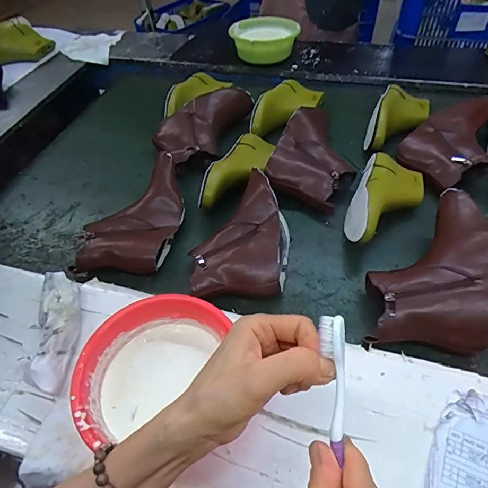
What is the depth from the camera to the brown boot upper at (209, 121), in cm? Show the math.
Opposite edges: (166, 152), (248, 92)
Real size across the line of sight ≈ 22.7 cm
Size in pixels = √((248 − 166)² + (152 − 92)²) = 102 px
Focal length ≈ 380 px
Depth = focal length × real size ÷ size in pixels = 380 × 22.7 ÷ 102 = 84.6 cm
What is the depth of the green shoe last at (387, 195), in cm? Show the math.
Opposite edges: (391, 157), (353, 242)
Real size across the line of sight ≈ 16.3 cm
Size in pixels = √((391 − 353)² + (242 − 157)²) = 93 px
Depth = focal length × real size ÷ size in pixels = 380 × 16.3 ÷ 93 = 66.6 cm
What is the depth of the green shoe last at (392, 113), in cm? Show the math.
Opposite edges: (397, 84), (365, 151)
Real size across the line of sight ≈ 16.0 cm
Size in pixels = √((397 − 365)² + (151 − 84)²) = 74 px
Depth = focal length × real size ÷ size in pixels = 380 × 16.0 ÷ 74 = 82.2 cm
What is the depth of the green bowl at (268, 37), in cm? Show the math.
Opposite edges: (228, 32), (300, 32)
Real size across the line of sight ≈ 20.3 cm
Size in pixels = 300 − 228 = 72 px
Depth = focal length × real size ÷ size in pixels = 380 × 20.3 ÷ 72 = 107.1 cm
